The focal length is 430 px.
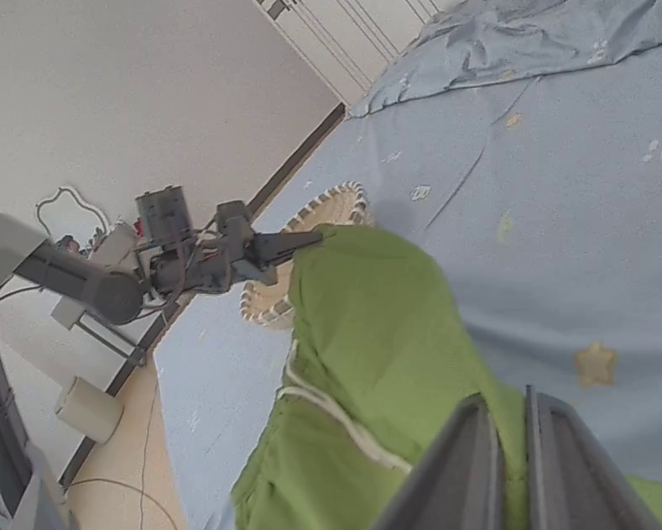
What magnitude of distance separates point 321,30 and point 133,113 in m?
1.823

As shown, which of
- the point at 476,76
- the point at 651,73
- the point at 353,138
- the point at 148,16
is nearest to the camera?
the point at 651,73

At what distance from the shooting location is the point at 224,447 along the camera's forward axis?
0.676 meters

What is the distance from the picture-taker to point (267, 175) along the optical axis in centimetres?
363.5

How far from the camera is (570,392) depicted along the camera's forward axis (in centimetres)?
29.5

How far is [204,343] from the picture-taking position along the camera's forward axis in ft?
3.394

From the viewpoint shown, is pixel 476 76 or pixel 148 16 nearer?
pixel 476 76

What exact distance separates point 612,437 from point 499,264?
0.231m

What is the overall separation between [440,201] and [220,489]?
512 millimetres

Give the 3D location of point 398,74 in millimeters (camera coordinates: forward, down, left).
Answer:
(1116, -515, -163)

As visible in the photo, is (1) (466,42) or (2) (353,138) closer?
(1) (466,42)

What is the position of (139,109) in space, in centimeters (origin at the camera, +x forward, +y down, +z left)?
(321.1, -106.5, 148.5)

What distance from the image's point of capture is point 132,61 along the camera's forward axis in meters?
3.115

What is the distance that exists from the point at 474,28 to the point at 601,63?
471 millimetres

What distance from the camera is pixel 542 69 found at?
619 millimetres

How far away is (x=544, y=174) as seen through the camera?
1.544 feet

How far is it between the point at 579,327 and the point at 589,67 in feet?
1.446

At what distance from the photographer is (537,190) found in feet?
1.515

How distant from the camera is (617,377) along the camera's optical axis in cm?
26.9

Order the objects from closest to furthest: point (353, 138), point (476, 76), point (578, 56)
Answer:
point (578, 56)
point (476, 76)
point (353, 138)

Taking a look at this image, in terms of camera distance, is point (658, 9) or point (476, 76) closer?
point (658, 9)

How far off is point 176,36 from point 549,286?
3.516m

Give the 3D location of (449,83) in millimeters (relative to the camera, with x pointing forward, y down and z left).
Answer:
(879, -395, -243)
